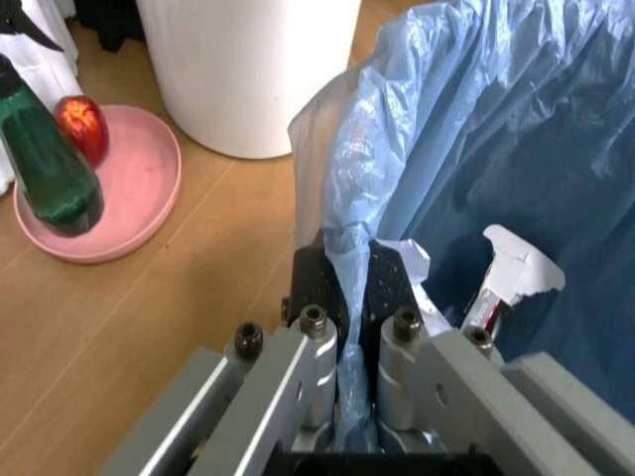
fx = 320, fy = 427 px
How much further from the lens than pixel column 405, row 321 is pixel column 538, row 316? 0.142 m
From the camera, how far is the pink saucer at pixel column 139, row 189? 0.461 m
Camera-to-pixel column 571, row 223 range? 0.200 m
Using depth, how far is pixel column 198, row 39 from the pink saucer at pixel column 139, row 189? 0.184 m
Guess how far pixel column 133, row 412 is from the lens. 0.362 m
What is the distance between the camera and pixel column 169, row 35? 0.415 m
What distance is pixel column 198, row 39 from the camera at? 0.398 m
